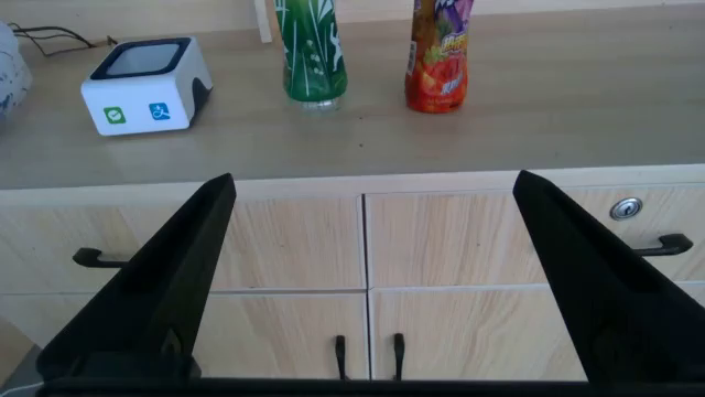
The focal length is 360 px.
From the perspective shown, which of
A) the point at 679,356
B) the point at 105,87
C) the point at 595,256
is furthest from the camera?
the point at 105,87

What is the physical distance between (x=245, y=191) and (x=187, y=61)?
6.44 inches

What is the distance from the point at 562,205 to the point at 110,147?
429 mm

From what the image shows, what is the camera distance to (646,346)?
0.067 meters

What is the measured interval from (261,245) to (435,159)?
209 mm

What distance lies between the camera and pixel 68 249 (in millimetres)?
402

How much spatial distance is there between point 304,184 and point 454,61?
0.196 metres

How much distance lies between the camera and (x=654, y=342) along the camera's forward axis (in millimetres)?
65

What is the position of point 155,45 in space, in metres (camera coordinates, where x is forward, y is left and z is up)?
(0.405, 0.222, 0.173)

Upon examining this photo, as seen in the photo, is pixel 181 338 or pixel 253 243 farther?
pixel 253 243

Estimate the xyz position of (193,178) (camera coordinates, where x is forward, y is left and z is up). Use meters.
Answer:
(0.344, 0.152, 0.019)

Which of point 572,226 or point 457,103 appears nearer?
point 572,226

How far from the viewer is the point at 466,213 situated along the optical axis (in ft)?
1.196

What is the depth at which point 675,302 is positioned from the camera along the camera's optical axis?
7.2 cm

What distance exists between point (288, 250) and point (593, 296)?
0.347m

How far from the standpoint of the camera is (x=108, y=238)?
385 mm

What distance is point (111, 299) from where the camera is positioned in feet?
0.236

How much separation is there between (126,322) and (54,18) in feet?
2.804

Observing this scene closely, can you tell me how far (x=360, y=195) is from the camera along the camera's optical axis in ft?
1.164

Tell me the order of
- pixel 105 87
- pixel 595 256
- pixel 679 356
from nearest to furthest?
1. pixel 679 356
2. pixel 595 256
3. pixel 105 87

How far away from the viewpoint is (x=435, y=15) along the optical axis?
330mm

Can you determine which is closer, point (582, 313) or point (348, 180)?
point (582, 313)

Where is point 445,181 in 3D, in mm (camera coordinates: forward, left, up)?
(344, -91, 16)
